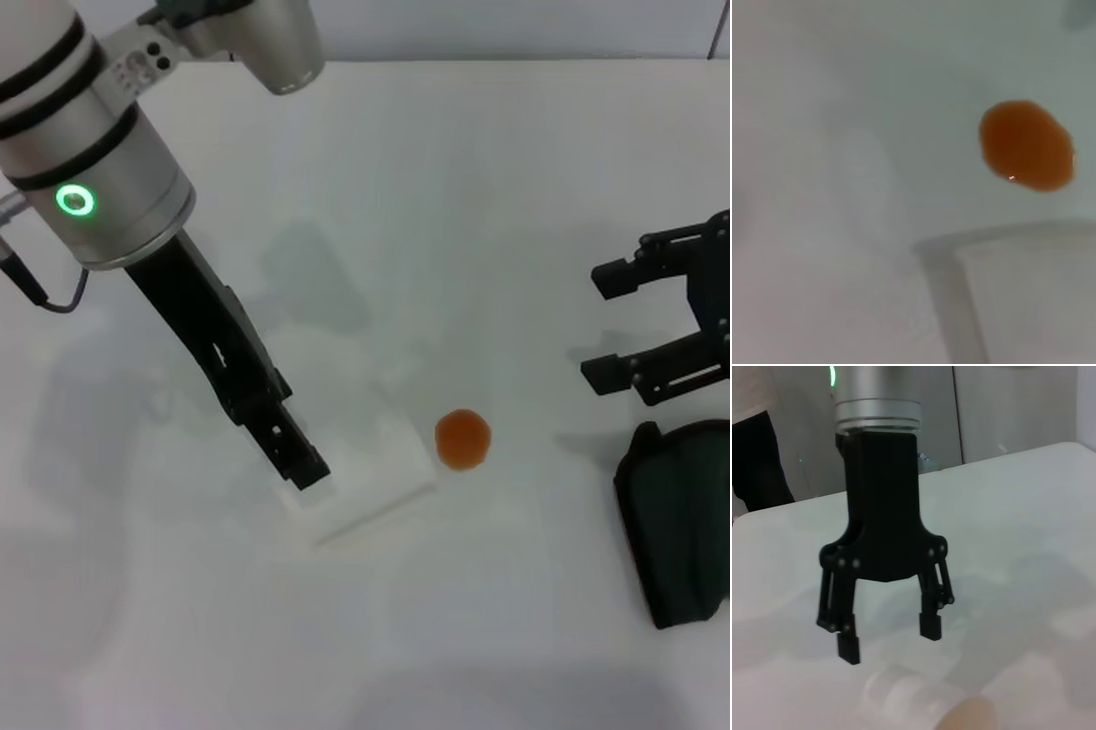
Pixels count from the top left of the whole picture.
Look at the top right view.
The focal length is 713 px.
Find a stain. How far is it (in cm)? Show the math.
Position in the image: (1026, 146)
Opposite edges: (980, 127), (1073, 160)
Size in pixels = sqrt((1073 - 980)^2 + (160 - 127)^2) = 99 px
Actual size: about 4.1 cm
Depth = focal length * actual size / size in pixels = 713 * 4.1 / 99 = 29.5 cm
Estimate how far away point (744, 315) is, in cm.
23.0
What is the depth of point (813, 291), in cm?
24.0
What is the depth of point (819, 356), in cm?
23.5
